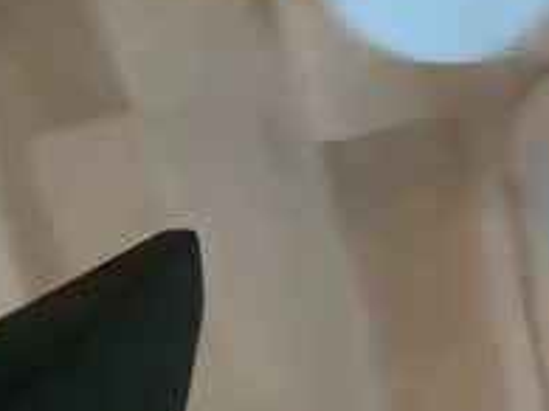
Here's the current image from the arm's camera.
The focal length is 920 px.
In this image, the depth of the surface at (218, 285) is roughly 260 millimeters.
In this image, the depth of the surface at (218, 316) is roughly 264 millimeters.
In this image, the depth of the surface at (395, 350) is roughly 265 millimeters.
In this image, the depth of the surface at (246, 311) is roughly 263 millimeters.
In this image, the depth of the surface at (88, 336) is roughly 83 millimeters.
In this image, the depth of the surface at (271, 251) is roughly 254 millimeters.
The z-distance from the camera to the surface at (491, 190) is 241 millimeters.
